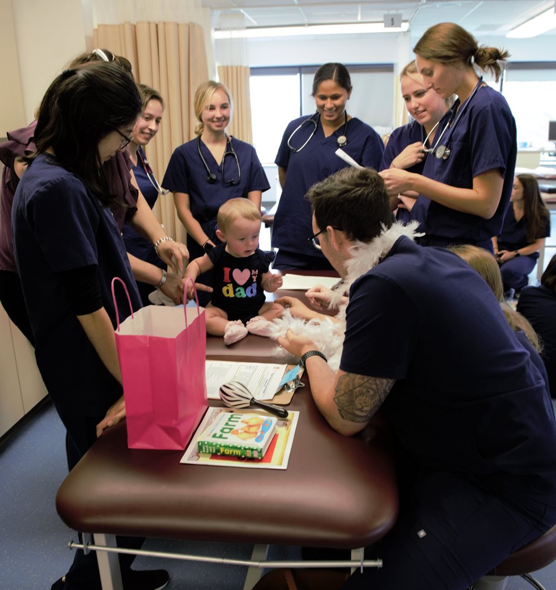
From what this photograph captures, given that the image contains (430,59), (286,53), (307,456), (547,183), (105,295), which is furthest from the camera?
(286,53)

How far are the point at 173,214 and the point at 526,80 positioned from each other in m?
8.87

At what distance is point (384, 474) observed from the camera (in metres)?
1.03

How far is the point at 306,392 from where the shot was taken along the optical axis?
1.33 m

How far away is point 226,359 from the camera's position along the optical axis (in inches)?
61.1

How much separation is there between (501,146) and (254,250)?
0.96 metres

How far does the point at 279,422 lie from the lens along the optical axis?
1184 mm

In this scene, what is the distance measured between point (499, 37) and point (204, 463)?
9.97 metres

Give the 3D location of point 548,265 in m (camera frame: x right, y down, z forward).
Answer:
(1.59, -0.17, 3.05)

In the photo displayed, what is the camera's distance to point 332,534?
904 mm

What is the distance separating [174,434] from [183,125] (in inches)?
119

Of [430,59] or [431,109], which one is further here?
[431,109]

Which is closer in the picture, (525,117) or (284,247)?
(284,247)

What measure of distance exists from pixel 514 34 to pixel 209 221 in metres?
8.20

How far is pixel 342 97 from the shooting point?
2.53 meters

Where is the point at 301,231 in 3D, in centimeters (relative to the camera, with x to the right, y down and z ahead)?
(12, -32, 262)

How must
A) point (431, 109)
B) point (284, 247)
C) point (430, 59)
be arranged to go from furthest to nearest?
point (284, 247) > point (431, 109) > point (430, 59)

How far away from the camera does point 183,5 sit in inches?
138

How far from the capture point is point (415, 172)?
2225 millimetres

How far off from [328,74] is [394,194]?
35.3 inches

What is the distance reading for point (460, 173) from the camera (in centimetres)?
188

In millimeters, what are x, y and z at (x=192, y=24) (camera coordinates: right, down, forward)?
(-583, -1849, 3537)

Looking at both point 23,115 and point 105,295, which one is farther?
point 23,115
